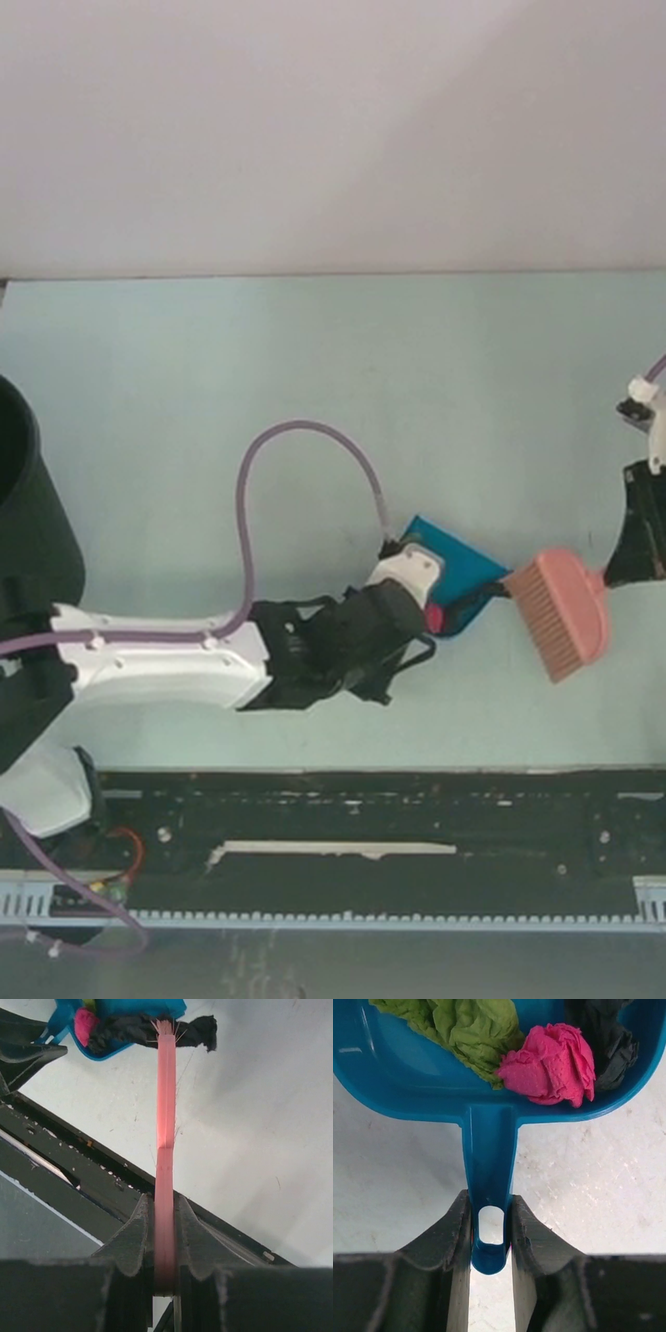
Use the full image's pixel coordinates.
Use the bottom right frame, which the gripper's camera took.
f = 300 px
Prompt: Of the point at 581,1188 and the blue dustpan @ 411,1082, which one is farther from the camera?
Response: the point at 581,1188

Prompt: Of the point at 535,1202 and the point at 573,1015, which one is farther from the camera?
Response: the point at 535,1202

Prompt: How far off is the point at 646,1191 from whoever took this picture? No need to be exact.
Response: 17 centimetres

Prompt: Can you tell how far the point at 647,1177 is from the camera? No need to be exact.
Response: 17 centimetres

